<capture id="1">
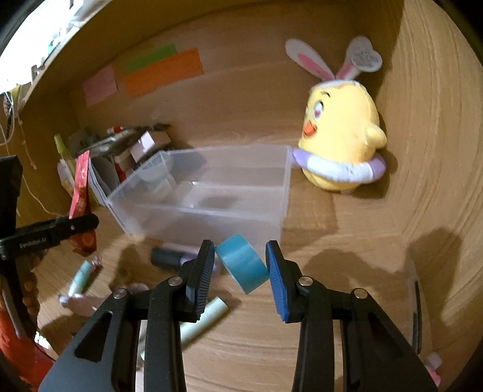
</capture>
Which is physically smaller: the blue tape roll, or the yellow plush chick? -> blue tape roll
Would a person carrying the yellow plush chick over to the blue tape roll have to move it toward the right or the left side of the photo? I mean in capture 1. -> left
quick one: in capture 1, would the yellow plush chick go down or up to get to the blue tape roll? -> down
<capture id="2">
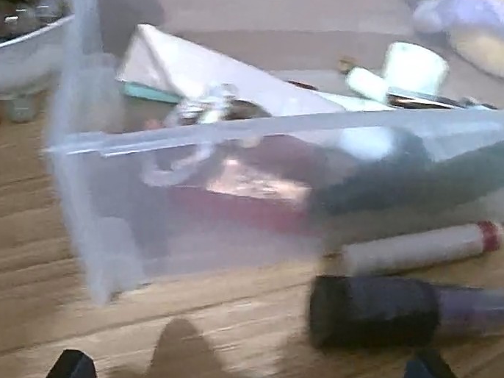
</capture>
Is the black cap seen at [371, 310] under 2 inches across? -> Yes.
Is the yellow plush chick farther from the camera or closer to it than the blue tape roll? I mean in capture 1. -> farther
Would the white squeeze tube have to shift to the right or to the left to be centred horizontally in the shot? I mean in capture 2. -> left
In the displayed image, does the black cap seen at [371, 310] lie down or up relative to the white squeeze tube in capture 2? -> down
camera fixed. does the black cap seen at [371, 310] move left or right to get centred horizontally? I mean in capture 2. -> left
